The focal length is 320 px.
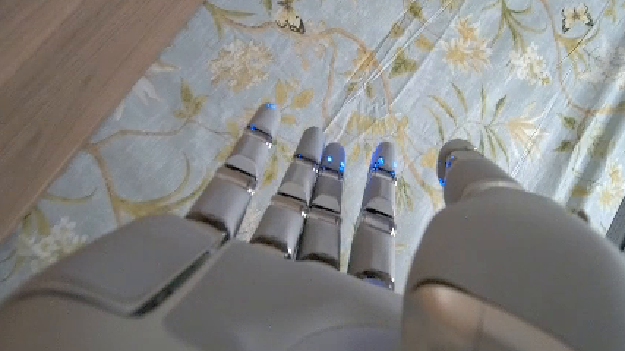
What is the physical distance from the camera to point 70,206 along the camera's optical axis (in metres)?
0.472

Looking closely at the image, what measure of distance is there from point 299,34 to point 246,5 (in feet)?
0.287

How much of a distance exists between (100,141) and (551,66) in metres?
0.786

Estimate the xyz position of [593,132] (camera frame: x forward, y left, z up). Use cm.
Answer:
(60.4, -57.3, 8.1)

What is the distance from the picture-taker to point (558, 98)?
59.9 centimetres

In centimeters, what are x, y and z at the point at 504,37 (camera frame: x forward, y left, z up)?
(59.0, -36.8, 24.4)

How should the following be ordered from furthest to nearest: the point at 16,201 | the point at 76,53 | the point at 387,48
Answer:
the point at 387,48, the point at 16,201, the point at 76,53

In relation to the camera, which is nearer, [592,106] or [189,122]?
[189,122]

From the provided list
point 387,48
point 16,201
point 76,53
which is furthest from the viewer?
point 387,48

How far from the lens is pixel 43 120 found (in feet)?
1.239

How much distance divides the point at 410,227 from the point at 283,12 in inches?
15.16

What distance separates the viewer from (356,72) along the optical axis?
0.542m

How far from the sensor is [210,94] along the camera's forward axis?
50.6 cm

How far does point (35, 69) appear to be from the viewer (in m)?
0.329

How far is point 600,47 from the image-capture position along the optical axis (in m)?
0.624

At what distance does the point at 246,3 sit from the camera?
0.524 m

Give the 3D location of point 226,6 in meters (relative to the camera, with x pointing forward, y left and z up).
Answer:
(0.519, 0.127, 0.236)

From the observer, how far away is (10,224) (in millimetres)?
445

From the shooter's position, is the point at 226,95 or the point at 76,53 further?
the point at 226,95

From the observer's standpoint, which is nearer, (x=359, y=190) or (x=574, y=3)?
(x=359, y=190)

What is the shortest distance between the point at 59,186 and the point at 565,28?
906 mm

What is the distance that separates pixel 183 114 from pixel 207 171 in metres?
0.083

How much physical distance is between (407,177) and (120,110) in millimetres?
440
